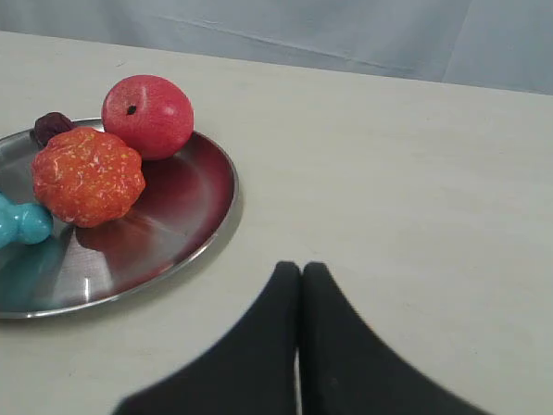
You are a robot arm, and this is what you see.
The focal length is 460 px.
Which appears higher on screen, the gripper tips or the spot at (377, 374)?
the gripper tips
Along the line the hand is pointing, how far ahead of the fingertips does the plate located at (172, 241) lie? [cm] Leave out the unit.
23.5
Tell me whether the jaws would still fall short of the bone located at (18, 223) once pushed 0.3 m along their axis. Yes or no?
no
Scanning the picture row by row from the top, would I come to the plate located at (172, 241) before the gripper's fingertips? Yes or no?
yes
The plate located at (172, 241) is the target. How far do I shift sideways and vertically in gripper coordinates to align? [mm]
left 96, then down 105
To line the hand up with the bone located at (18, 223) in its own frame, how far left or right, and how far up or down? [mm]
left 208, then down 82
